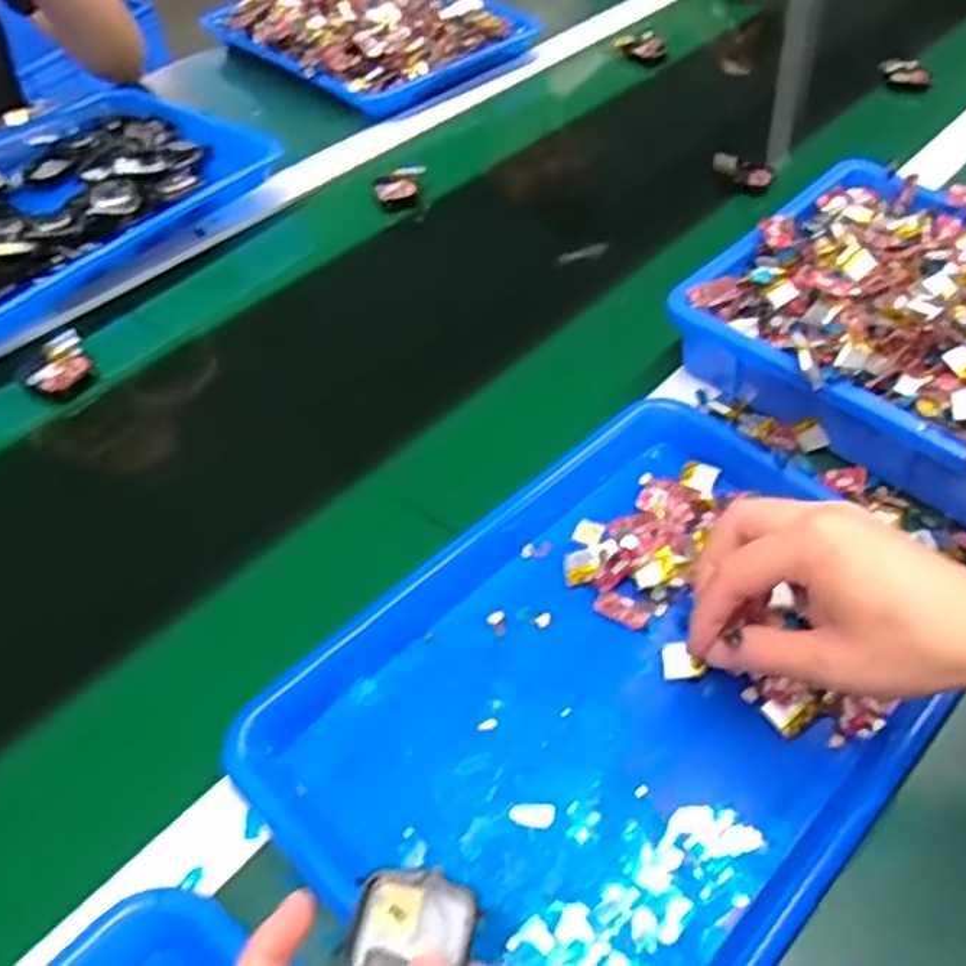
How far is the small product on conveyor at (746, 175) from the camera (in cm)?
78.4
